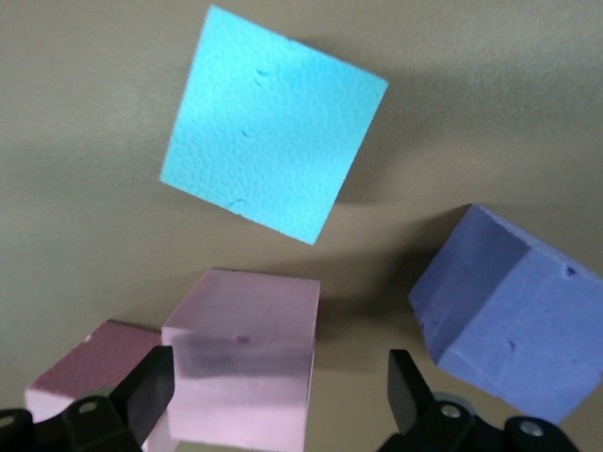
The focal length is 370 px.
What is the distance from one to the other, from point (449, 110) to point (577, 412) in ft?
0.636

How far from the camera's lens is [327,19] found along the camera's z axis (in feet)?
0.528

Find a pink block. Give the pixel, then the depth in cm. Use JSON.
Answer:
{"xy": [247, 353], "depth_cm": 14.8}

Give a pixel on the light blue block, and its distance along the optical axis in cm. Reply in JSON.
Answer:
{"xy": [273, 132], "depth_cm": 11.9}

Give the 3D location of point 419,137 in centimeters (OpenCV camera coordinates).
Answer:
(5.5, -4.4, 17.3)

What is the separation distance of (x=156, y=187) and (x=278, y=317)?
0.313 feet

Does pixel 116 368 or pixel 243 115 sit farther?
pixel 116 368

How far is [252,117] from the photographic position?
11.8 cm

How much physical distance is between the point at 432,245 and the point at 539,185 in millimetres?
57

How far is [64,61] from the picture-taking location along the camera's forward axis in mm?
177

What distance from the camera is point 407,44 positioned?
0.161m

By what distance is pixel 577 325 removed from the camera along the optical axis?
13.4 cm

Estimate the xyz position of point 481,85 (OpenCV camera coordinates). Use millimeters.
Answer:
(80, -65, 163)

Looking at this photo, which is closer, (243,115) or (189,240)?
(243,115)

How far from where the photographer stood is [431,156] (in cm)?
17.5

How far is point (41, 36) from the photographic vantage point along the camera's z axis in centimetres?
17.4

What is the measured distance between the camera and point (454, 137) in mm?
171

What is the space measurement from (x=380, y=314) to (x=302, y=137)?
0.124 meters

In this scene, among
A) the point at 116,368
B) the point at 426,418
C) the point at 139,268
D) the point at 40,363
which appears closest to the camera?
the point at 426,418
